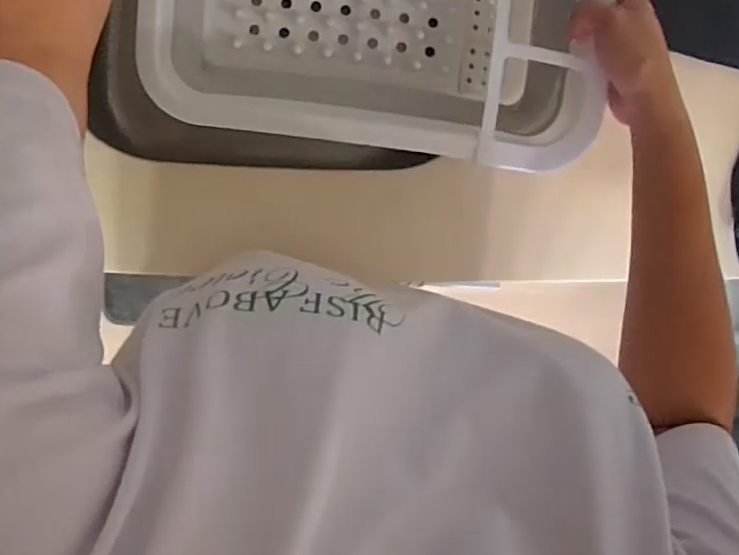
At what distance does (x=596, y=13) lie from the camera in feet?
1.20

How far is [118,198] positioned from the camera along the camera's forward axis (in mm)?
460

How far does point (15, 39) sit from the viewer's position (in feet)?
0.77

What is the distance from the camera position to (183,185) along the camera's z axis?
0.48 m

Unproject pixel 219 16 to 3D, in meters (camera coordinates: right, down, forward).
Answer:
(-0.113, -0.211, 0.452)

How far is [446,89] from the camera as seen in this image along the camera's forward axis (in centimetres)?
49.6

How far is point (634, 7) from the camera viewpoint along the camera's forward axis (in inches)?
14.15

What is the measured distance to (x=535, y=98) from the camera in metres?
0.47

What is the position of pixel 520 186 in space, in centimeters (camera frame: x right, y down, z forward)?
(13.8, -7.6, 53.3)

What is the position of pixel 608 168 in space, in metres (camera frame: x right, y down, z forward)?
(0.231, -0.093, 0.541)

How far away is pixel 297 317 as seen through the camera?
0.742ft

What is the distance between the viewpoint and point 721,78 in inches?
23.63
